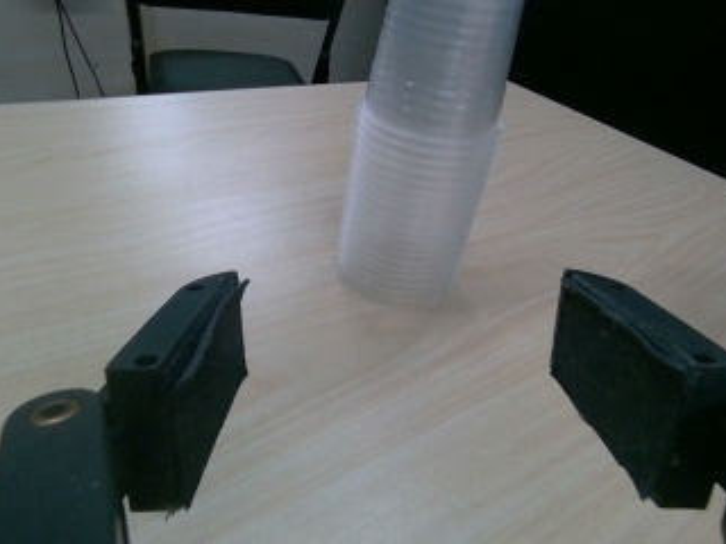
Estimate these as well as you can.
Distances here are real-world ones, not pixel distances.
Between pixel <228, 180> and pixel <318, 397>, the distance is 0.20 m.
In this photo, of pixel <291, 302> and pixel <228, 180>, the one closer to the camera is pixel <291, 302>.
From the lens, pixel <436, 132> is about 0.21 m away.
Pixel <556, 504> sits 0.19 m from the camera.
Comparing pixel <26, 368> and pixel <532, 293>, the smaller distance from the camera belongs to pixel <26, 368>.
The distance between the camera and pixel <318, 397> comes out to 0.21 m.
